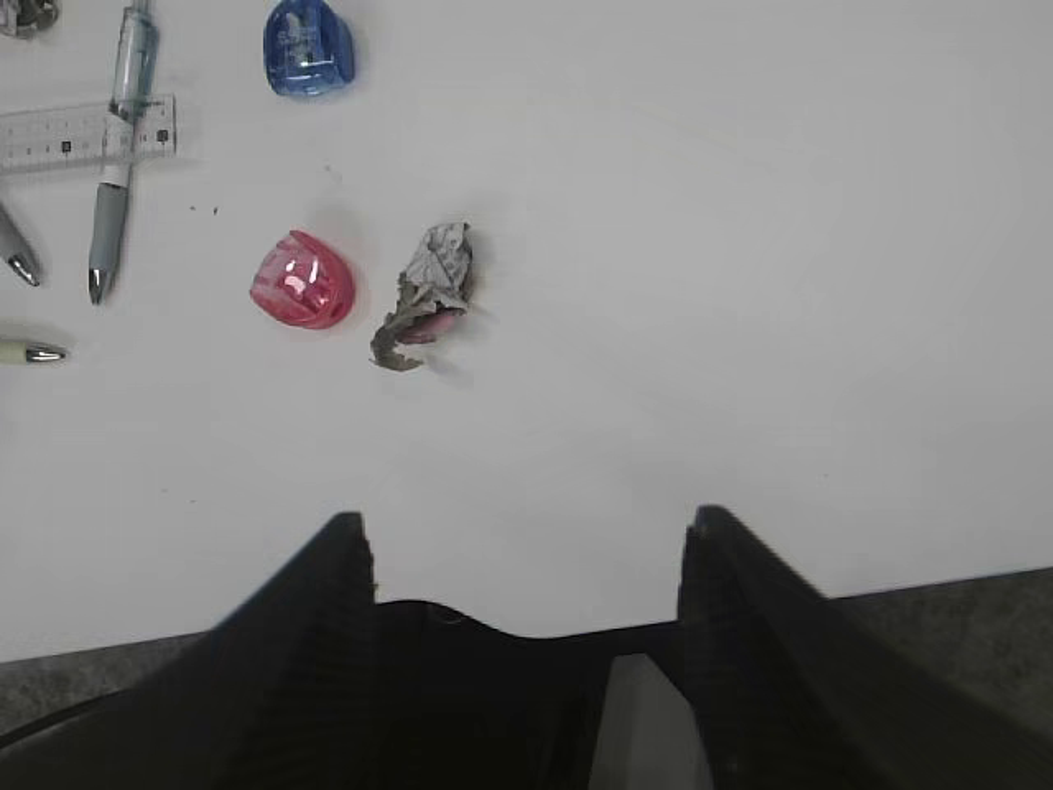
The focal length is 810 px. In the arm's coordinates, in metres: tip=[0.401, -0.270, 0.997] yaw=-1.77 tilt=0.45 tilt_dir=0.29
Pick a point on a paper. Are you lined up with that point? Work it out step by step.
Paper: at (436, 278)
Where the gripper would land: (628, 408)
Error right in the image ≈ -0.081 m
Error up in the image ≈ 0.055 m
Image right, in the arm's axes = (cos(yaw), sin(yaw)) = (cos(-1.77), sin(-1.77)) = (-0.198, -0.980)
Image up, in the arm's axes = (-sin(yaw), cos(yaw)) = (0.980, -0.198)
Move = error right × image right + error up × image up = -0.081 × (-0.198, -0.980) + 0.055 × (0.980, -0.198) = (0.070, 0.068) m
New position = tip + move = (0.401, -0.270) + (0.070, 0.068) = (0.471, -0.202) m
Length of the move = √(0.070² + 0.068²) = 0.098 m
Lined up (within 0.02 m)? 0.098 ≥ 0.02, so no
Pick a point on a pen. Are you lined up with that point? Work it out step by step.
Pen: at (137, 48)
Where the gripper would land: (628, 408)
Error right in the image ≈ -0.227 m
Error up in the image ≈ 0.164 m
Image right, in the arm's axes = (cos(yaw), sin(yaw)) = (cos(-1.77), sin(-1.77)) = (-0.198, -0.980)
Image up, in the arm's axes = (-sin(yaw), cos(yaw)) = (0.980, -0.198)
Move = error right × image right + error up × image up = -0.227 × (-0.198, -0.980) + 0.164 × (0.980, -0.198) = (0.206, 0.190) m
New position = tip + move = (0.401, -0.270) + (0.206, 0.190) = (0.607, -0.080) m
Length of the move = √(0.206² + 0.190²) = 0.280 m
Lined up (within 0.02 m)? 0.280 ≥ 0.02, so no
